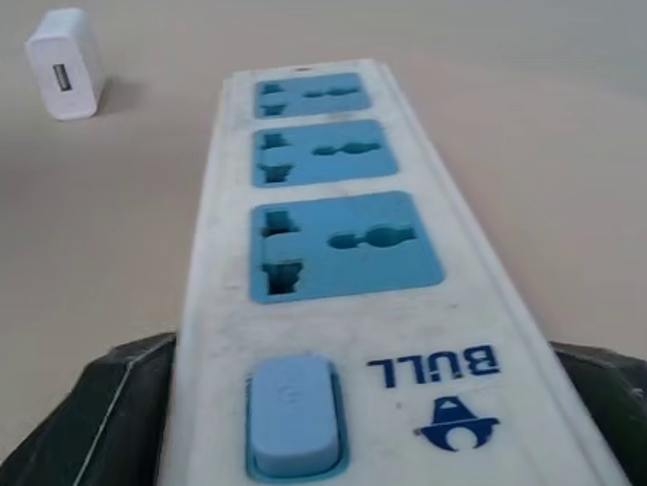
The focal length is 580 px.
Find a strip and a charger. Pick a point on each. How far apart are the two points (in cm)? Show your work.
Strip: at (346, 301), depth ≈ 9.0 cm
Charger: at (66, 64), depth ≈ 26.8 cm
Difference in the image plane ≈ 16.3 cm
Depth difference = 26.8 - 9.0 = 17.8 cm
Straight-line distance = √(difference in the image plane² + depth difference²) = √(16.3² + 17.8²) = 24.1 cm
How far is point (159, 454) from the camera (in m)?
0.078
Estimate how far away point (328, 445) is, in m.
0.067
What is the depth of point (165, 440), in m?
0.074
